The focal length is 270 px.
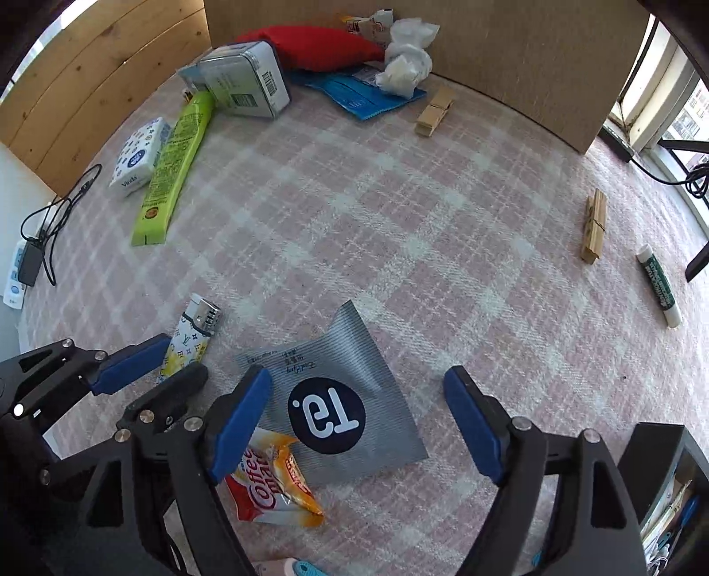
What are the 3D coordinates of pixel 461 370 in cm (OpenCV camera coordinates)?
(4.4, 3.1, 10.5)

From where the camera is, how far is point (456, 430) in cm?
11.0

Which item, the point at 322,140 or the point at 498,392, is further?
the point at 322,140

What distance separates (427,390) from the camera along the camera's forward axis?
0.384 ft

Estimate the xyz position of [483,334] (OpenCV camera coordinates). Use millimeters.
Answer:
(61, 19, 121)

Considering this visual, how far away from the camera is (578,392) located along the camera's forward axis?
4.12 inches

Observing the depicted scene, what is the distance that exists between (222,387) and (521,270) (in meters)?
0.17

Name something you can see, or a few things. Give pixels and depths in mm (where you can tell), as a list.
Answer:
- grey packet (346, 398): 114 mm
- dark bin (660, 478)
- coffee sachet (270, 483): 105 mm

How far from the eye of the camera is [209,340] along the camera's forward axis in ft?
0.44

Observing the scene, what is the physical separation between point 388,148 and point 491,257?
0.09 meters

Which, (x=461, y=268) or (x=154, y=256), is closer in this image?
(x=461, y=268)

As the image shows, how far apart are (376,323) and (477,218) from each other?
8.1 cm

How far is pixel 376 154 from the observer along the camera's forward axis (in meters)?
0.15

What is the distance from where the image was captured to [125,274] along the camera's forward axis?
6.12 inches

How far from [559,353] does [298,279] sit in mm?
145

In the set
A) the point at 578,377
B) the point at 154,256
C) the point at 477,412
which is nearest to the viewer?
the point at 477,412

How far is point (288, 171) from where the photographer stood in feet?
0.52

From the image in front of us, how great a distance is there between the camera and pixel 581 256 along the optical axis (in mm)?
123
